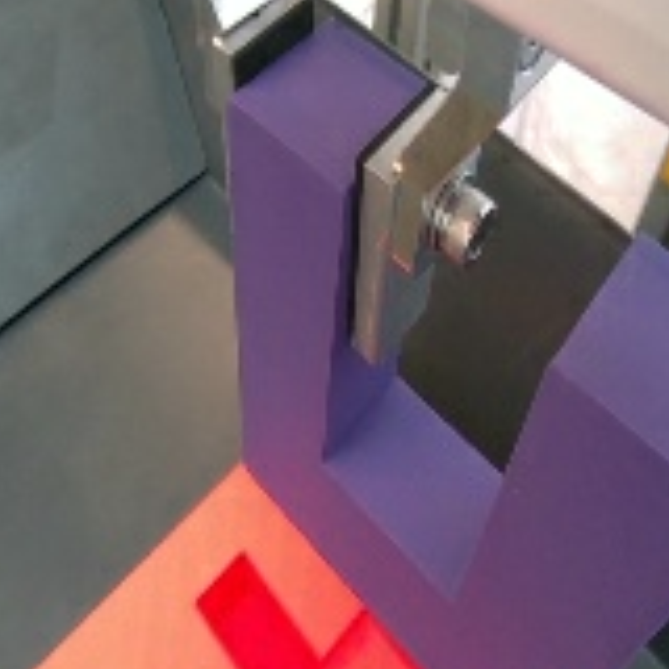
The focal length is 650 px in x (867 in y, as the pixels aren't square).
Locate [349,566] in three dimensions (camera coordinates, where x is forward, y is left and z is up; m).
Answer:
(0.175, -0.004, -0.047)

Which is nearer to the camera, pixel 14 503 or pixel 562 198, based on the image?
pixel 562 198

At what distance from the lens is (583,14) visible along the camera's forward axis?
7.0cm

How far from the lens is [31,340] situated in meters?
0.475

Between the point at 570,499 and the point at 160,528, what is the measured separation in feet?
1.124

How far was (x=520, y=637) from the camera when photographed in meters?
0.134

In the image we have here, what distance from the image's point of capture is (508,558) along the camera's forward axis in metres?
0.126

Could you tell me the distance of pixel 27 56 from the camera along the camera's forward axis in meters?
0.494

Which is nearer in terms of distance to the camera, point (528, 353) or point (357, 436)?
point (357, 436)

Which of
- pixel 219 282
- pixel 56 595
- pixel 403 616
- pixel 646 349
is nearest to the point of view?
pixel 646 349

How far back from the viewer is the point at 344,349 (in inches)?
5.65

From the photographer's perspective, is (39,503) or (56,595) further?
(39,503)

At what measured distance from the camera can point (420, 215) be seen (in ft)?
0.361

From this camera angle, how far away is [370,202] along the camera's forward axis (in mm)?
117

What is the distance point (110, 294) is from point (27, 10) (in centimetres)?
17.5

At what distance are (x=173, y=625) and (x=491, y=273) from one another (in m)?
0.237

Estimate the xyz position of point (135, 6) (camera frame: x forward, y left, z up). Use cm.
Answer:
(53.9, 16.4, 20.2)

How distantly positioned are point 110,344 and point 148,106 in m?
0.162

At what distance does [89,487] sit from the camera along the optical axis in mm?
420

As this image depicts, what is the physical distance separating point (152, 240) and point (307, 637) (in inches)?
11.73

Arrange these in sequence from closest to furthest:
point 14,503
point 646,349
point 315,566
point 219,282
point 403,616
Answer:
1. point 646,349
2. point 403,616
3. point 315,566
4. point 14,503
5. point 219,282

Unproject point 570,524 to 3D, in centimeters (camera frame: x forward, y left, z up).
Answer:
(11.1, -4.0, -2.4)
